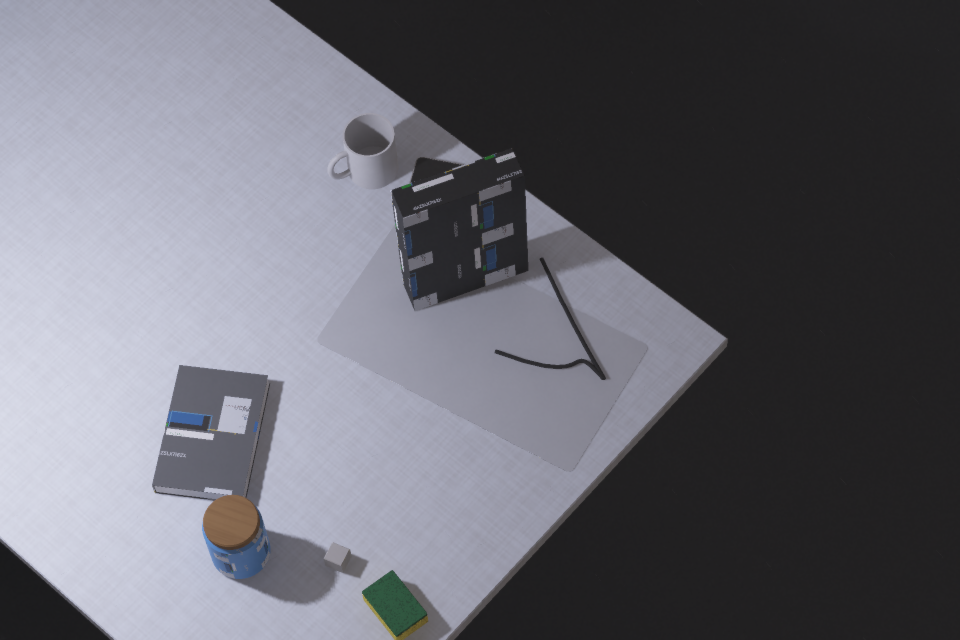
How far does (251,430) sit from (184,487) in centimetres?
13.2

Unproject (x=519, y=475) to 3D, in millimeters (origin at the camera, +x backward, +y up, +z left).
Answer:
(-3609, -231, -59)

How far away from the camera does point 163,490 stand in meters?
3.607

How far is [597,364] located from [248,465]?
0.549 meters

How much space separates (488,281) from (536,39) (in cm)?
133.2

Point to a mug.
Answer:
(368, 152)

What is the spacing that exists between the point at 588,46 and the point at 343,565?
1.748m

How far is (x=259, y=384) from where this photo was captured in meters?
3.662

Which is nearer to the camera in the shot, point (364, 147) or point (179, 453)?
point (179, 453)

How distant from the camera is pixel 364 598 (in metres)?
3.507

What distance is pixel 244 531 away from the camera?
3450 millimetres

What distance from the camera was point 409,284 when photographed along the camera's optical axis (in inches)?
145.10

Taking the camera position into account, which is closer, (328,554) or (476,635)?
(328,554)

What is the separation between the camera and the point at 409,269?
11.886 ft

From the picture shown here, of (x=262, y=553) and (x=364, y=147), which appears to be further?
(x=364, y=147)

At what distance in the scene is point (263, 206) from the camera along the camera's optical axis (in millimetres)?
3840

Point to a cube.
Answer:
(337, 557)

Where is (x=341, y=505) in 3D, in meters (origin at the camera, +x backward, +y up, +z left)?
(-3.597, -0.275, 0.205)

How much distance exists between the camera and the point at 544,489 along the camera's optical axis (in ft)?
11.800
